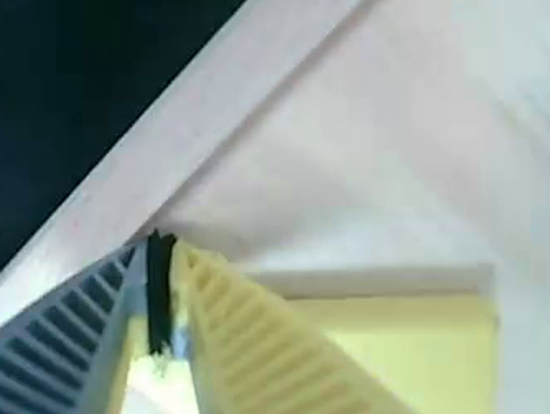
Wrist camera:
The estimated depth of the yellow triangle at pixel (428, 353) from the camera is 126 millimeters.
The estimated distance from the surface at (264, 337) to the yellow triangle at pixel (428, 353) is 38 millimeters.
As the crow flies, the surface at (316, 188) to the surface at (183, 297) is 27 millimeters.
